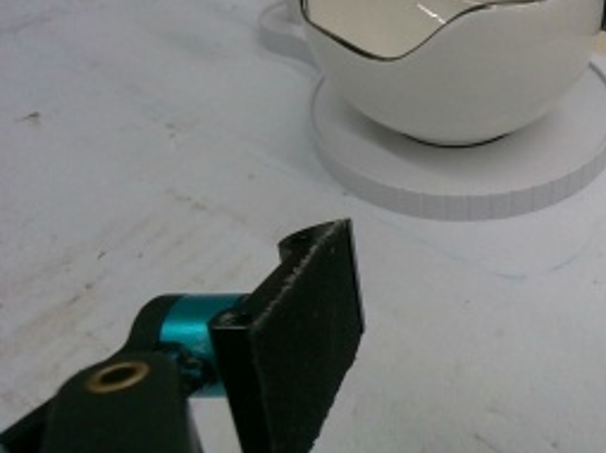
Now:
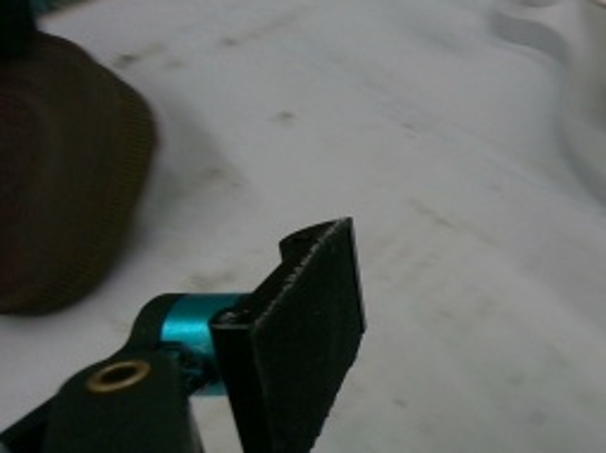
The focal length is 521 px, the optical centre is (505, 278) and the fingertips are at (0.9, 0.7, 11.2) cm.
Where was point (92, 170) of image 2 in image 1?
out of view
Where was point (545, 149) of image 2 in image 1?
[297, 144]
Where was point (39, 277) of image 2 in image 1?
out of view
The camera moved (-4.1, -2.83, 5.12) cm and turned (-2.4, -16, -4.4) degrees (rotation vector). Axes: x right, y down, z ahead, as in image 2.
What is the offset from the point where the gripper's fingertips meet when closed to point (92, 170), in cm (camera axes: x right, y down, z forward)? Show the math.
Same point in image 1: out of view, so can't triangulate
Depth ≈ 19.1 cm
Right of the camera ≈ -15.3 cm
Down from the camera ≈ -4.0 cm
Offset = (right, down, depth) - fingertips = (-15.3, -4.0, 19.1) - (0.9, 0.7, 11.2) = (-16.2, -4.7, 7.9) cm
Between the fingers? no
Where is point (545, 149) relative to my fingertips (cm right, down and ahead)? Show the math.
Same point in image 1: (297, 144)
Lens distortion: small
With the camera's turn undone = (297, 144) rotated by (2.4, 16, 4.4) degrees = (462, 120)
Shift in x = 462 - 545 = -83 px
Pixels from centre = 462 - 505 = -43 px
Depth = (focal length · move right - pixels from centre · move ahead) / shift = (521 · (-4.1) - (-43) · 5.12) / (-83) = (-2136.1 - (-220.16)) / (-83) = -1915.94 / (-83) = 23.1 cm
Right of the camera = (x - centre x) · depth / focal length = (545 - 505) · 23.1 / 521 = 1.8 cm
Down from the camera = (y - centre y) · depth / focal length = (149 - 278) · 23.1 / 521 = -5.7 cm
Offset = (right, down, depth) - fingertips = (1.8, -5.7, 23.1) - (0.9, 0.7, 11.2) = (0.9, -6.4, 11.9) cm
Between the fingers? no
